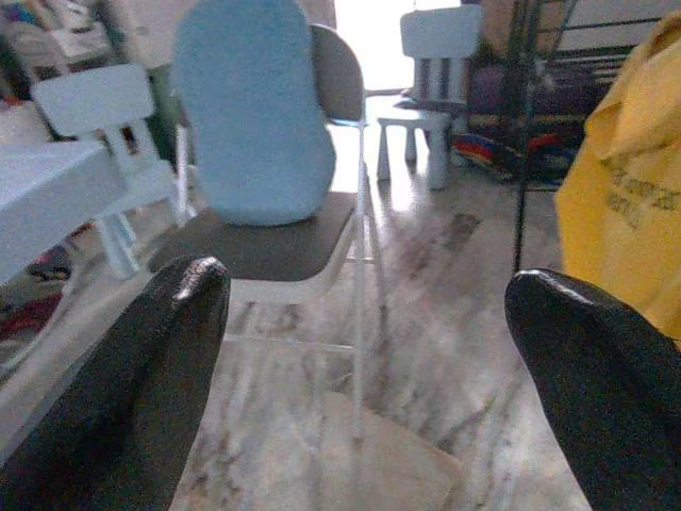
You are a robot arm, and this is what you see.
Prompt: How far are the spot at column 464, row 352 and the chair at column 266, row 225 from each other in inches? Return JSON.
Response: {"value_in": 21.4}

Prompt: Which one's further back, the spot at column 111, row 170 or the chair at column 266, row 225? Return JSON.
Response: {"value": "chair at column 266, row 225"}

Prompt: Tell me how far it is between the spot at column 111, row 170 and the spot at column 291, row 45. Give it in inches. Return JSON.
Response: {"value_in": 21.1}

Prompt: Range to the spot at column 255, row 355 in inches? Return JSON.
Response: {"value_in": 42.1}

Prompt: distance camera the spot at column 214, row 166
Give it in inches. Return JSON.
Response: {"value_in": 32.7}

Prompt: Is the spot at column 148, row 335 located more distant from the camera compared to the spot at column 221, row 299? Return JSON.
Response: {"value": false}

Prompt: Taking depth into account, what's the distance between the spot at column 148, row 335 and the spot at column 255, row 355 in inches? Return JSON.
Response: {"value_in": 41.1}

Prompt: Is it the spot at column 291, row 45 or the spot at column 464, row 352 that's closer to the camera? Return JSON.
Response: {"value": "spot at column 291, row 45"}

